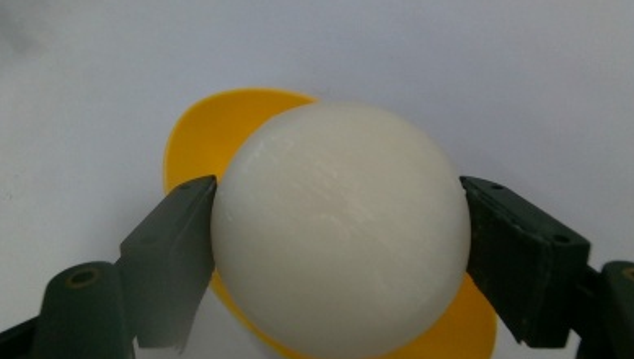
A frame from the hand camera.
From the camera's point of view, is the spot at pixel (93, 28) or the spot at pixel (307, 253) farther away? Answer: the spot at pixel (93, 28)
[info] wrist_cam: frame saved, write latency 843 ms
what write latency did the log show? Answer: the write latency was 843 ms.
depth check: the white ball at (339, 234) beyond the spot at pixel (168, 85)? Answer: nope
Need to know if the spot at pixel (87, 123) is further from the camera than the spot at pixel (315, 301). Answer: yep
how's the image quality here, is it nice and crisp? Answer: not really, it's a bit soft and grainy.
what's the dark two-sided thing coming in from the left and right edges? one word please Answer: gripper
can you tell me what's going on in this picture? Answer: a round white object sits between two dark gripper jaws, with a smooth yellow-orange object beneath it on a pale surface.
